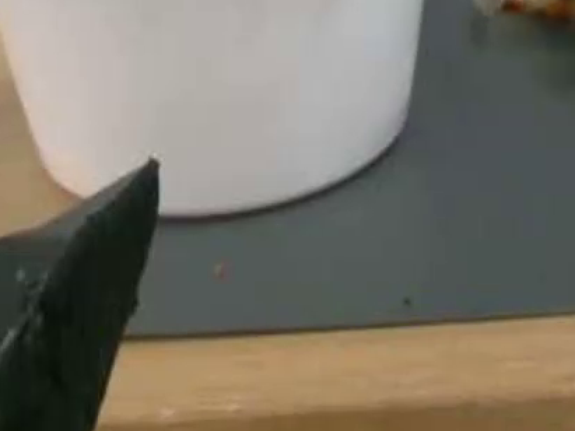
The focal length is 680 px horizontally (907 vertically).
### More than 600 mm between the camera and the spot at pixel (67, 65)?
No

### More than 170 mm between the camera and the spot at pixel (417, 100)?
Yes

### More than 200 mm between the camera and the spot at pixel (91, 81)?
Yes

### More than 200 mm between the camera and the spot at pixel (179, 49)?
Yes

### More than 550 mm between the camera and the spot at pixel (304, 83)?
No

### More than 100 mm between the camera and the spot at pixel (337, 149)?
Yes

